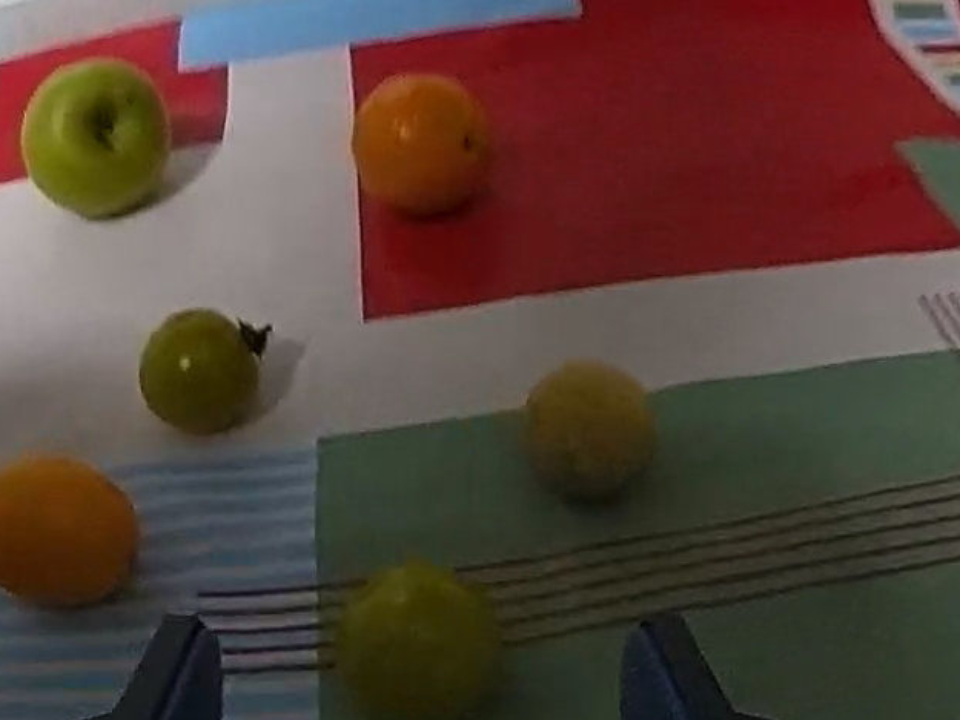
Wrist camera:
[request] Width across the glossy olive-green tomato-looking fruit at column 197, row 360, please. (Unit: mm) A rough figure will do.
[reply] 28
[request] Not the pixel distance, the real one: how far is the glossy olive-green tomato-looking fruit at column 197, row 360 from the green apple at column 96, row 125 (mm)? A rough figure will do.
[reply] 106
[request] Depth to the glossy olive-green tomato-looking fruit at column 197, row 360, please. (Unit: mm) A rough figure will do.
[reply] 210
